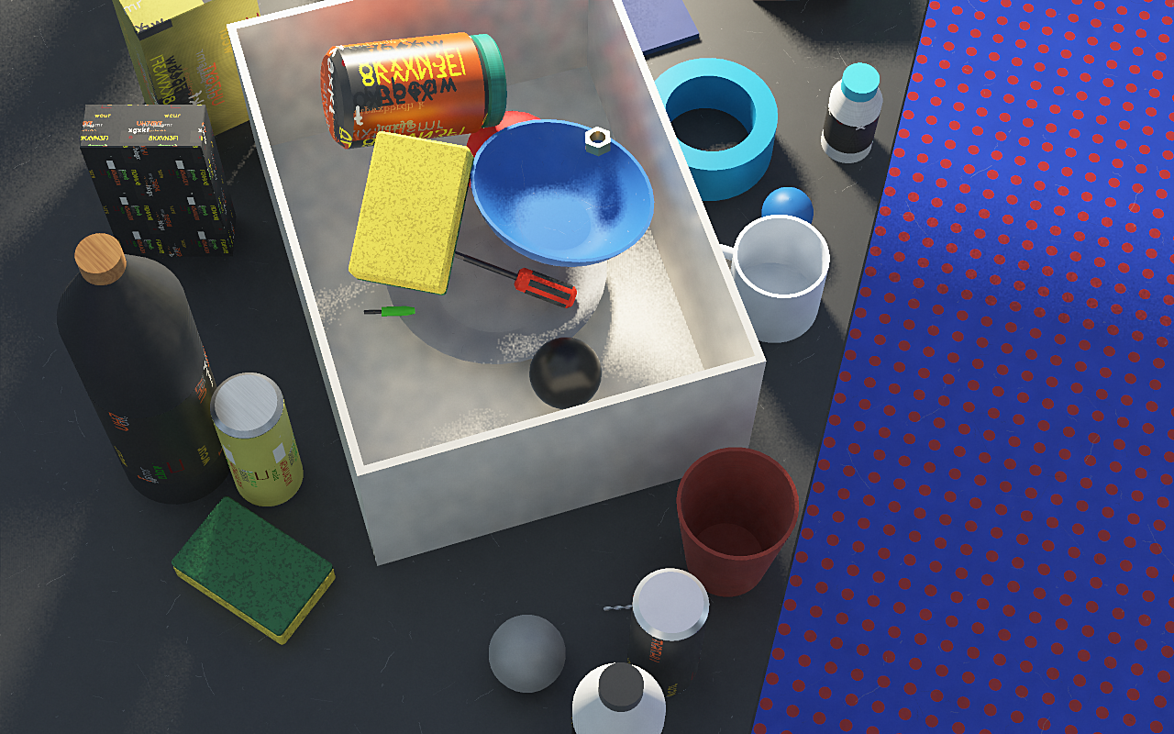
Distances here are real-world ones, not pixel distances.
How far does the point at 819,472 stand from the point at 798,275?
85.1 cm

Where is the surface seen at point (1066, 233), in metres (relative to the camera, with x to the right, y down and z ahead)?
(0.630, -0.175, 2.623)

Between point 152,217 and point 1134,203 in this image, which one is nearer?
point 152,217

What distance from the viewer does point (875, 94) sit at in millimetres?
1633

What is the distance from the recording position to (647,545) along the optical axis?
5.046 ft

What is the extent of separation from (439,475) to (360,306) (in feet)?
0.840

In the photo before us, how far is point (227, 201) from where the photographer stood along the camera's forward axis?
5.314ft

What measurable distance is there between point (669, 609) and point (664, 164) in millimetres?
365

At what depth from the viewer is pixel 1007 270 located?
2596 mm

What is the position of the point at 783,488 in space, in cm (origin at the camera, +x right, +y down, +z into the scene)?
(14.4, 8.9, 145.7)

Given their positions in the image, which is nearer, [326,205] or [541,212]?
[541,212]

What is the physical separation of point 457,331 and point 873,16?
1.587 feet

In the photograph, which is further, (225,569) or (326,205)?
(326,205)

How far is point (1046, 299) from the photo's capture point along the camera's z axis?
2.577 metres

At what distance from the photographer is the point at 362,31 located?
1598 millimetres

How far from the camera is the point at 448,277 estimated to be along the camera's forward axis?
1.506 m

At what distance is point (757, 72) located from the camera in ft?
5.708

